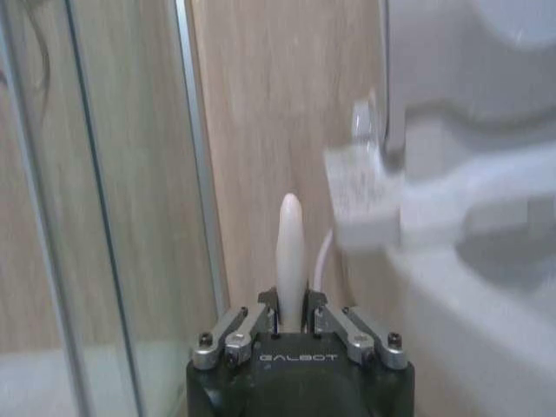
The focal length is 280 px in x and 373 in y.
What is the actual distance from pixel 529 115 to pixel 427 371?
297mm

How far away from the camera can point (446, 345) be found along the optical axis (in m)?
0.273

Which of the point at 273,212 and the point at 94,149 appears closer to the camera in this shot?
the point at 94,149

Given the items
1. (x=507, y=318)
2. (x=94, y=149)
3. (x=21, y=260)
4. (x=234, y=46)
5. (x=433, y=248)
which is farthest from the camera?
(x=21, y=260)

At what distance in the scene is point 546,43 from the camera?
0.351m

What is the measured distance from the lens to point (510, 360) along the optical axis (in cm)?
20.8

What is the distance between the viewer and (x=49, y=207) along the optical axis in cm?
35.1

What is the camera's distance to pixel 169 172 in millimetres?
660

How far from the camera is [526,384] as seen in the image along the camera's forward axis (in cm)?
19.5

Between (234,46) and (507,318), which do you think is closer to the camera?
(507,318)

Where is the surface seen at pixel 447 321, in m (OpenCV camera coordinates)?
(0.164, 0.079, 0.269)

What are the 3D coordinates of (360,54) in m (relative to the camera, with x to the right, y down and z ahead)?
(0.215, -0.312, 0.736)

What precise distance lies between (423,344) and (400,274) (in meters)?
0.067

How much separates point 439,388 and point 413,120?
263 mm

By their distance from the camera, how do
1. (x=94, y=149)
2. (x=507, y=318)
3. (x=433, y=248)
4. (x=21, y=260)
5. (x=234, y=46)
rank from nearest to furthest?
(x=507, y=318) → (x=433, y=248) → (x=94, y=149) → (x=234, y=46) → (x=21, y=260)

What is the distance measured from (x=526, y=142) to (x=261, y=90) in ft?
1.914

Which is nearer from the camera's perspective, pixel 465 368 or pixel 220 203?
pixel 465 368

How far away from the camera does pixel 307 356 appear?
0.110 meters

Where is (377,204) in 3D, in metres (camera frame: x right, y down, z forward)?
(0.101, -0.006, 0.287)

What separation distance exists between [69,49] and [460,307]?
0.550 metres

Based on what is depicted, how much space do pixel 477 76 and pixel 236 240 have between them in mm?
612

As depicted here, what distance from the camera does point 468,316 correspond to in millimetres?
247

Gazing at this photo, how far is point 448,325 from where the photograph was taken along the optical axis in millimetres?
269
